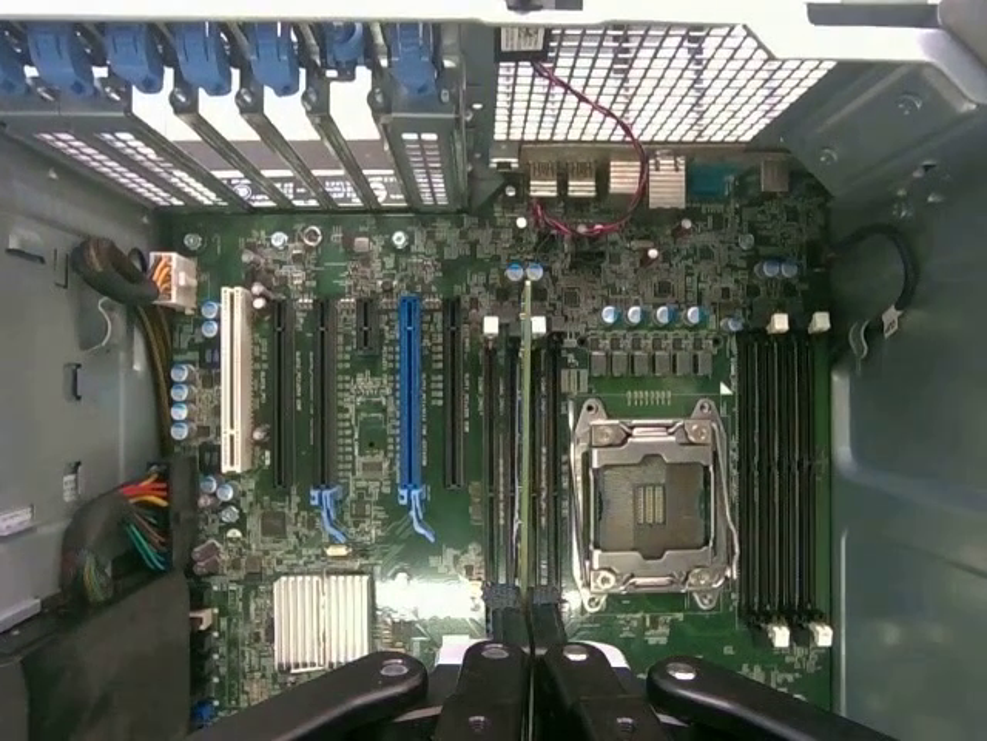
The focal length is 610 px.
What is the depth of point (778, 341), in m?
0.29
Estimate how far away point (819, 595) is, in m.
0.30
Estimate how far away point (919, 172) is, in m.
0.22
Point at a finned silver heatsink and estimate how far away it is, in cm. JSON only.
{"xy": [323, 618], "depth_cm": 28.4}
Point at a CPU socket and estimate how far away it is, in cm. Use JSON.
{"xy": [651, 504], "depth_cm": 29.5}
